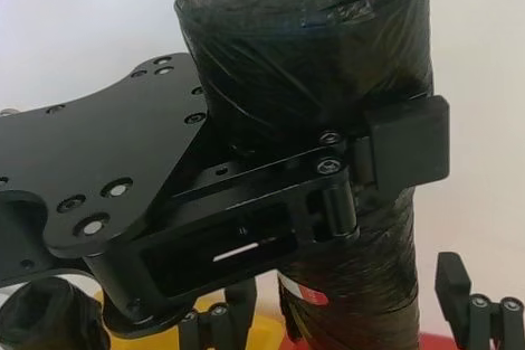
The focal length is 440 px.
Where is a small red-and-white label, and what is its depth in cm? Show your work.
Location: (315, 298)
Edges: (280, 281), (327, 303)
Span in the image = sqrt((327 - 280)^2 + (303 - 281)^2) = 52 px
Actual span ≈ 1.6 cm
Depth = focal length * actual span / span in the image = 440 * 1.6 / 52 = 13.5 cm
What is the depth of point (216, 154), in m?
0.096
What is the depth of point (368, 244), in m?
0.115
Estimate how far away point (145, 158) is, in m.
0.089
